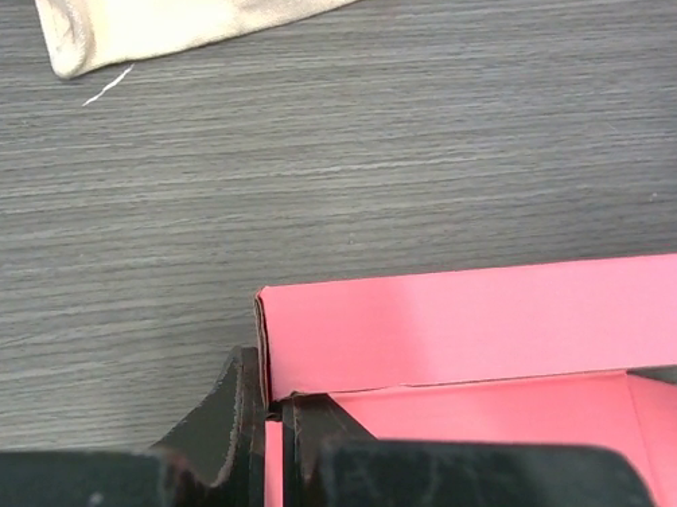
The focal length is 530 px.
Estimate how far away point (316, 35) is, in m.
0.214
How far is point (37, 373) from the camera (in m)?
0.180
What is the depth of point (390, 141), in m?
0.204
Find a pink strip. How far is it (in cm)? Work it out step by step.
Position in the image: (630, 312)
Edge pixels: (485, 269), (494, 379)
Size in the image = √((494 − 485)² + (379 − 269)²) = 110 px
Physical size ≈ 2.2 cm
Distance = focal length × physical size ÷ size in the image = 530 × 2.2 ÷ 110 = 10.6 cm
